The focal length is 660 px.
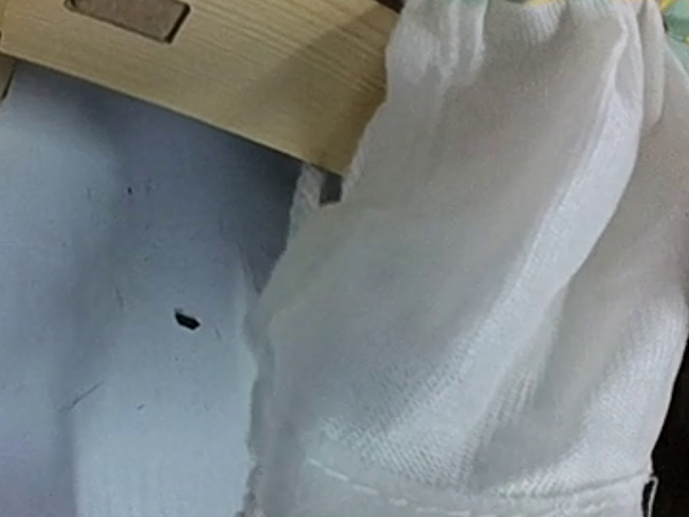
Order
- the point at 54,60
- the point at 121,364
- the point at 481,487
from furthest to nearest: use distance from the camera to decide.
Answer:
1. the point at 121,364
2. the point at 54,60
3. the point at 481,487

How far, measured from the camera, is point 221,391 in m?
0.17

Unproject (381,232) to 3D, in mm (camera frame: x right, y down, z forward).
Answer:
(5, -4, 93)

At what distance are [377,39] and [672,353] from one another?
7.0 centimetres

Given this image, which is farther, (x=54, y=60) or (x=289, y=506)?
(x=54, y=60)

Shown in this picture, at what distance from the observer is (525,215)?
0.263 ft

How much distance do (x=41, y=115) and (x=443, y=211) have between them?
5.17 inches

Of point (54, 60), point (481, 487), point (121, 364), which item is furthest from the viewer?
point (121, 364)

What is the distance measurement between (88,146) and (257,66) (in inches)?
3.11

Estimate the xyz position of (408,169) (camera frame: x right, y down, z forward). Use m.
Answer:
(0.010, -0.013, 0.097)

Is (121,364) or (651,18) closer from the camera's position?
(651,18)

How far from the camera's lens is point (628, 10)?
91 mm

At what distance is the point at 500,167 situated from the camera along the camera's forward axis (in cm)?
8.6

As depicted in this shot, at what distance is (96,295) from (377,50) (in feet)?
0.32

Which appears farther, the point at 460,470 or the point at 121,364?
the point at 121,364

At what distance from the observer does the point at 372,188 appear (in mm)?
100

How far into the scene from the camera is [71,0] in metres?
0.10

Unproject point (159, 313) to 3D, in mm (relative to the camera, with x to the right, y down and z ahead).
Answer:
(-49, 15, 170)

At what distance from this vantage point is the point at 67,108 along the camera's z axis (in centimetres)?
17.4

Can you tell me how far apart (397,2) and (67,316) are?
110 mm

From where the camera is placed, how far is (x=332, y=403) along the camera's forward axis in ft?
0.27

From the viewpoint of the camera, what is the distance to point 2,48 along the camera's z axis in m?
0.11
